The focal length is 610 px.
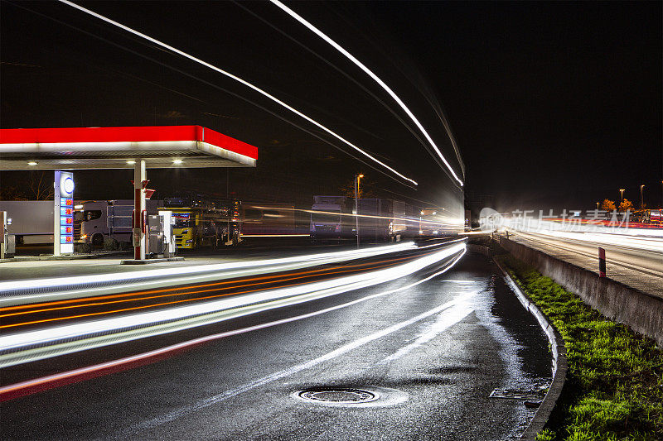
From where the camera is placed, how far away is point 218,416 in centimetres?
570

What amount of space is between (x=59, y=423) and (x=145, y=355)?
10.2ft

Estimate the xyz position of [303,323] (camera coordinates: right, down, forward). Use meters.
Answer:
(-0.53, 1.96, 11.49)

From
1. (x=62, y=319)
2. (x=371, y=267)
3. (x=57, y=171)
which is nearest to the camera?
(x=62, y=319)

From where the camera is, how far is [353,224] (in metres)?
56.2

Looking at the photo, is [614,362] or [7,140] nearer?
[614,362]

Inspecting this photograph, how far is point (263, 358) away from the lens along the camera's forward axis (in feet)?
27.6

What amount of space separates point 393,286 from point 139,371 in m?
12.0

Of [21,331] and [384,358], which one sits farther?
[21,331]

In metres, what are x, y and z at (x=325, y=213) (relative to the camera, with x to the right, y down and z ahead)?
(-0.58, -0.69, 56.47)

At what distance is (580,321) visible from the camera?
11070mm

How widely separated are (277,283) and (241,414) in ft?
44.3

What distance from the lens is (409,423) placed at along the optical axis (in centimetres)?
556

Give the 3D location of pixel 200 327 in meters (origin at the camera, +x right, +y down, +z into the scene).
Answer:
(-2.38, 1.95, 11.06)

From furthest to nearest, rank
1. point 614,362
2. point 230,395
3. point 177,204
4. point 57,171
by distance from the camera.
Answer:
point 177,204
point 57,171
point 614,362
point 230,395

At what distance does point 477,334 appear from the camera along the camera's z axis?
34.1ft

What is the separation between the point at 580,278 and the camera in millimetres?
14461

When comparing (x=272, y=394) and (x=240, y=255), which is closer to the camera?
(x=272, y=394)

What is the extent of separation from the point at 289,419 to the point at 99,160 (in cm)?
2823

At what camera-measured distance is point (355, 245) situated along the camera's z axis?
51.3 meters

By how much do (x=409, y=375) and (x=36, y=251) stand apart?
41811 mm

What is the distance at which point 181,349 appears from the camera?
9055 millimetres

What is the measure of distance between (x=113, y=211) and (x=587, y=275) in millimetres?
37049
